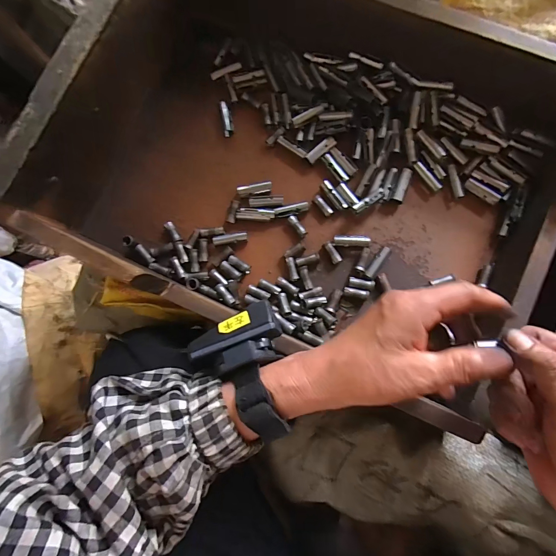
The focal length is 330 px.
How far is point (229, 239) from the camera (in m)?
0.35
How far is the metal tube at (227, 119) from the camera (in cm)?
37.5
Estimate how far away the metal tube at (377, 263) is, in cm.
34.5
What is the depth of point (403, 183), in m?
0.34
